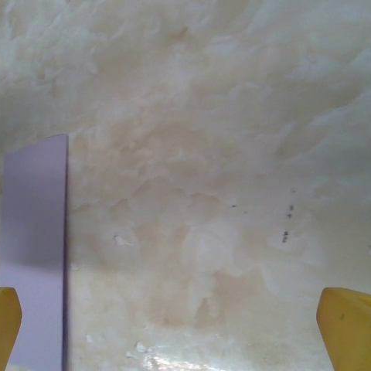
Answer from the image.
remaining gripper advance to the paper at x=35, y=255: 0.148 metres.
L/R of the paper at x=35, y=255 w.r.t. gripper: Left.
